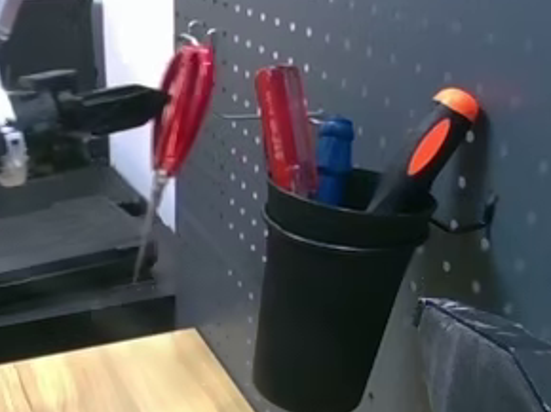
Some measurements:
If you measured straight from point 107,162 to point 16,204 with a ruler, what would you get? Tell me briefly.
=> Looks like 30 centimetres.
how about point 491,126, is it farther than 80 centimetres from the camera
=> no
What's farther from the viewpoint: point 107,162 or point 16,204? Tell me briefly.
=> Point 107,162 lies farther out.
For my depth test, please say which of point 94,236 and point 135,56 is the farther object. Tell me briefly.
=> Point 135,56 is deeper.
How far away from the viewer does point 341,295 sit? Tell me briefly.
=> 36 centimetres from the camera.
